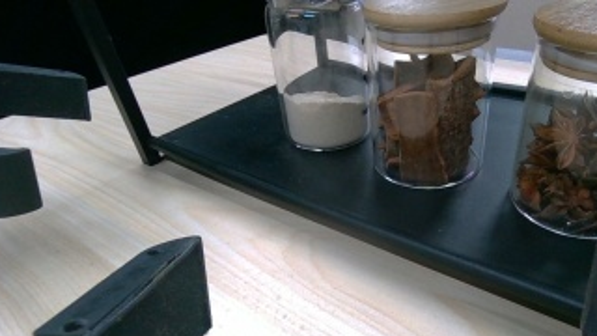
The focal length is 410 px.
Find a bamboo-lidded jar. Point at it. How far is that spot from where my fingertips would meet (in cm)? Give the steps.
Where the fingertips would meet: pixel (387, 255), depth ≈ 11.2 cm
Bamboo-lidded jar: pixel (430, 34), depth ≈ 17.2 cm
Forward = object depth - fingertip depth = 17.2 - 11.2 = 6.0 cm
Right of the fingertips ≈ 2.3 cm
Down from the fingertips ≈ -9.0 cm
Distance = √(forward² + right² + down²) = √(6.0² + 2.3² + (-9.0)²) = 11.1 cm
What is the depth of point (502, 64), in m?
0.41
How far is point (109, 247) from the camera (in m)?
0.21
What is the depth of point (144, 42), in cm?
86.3
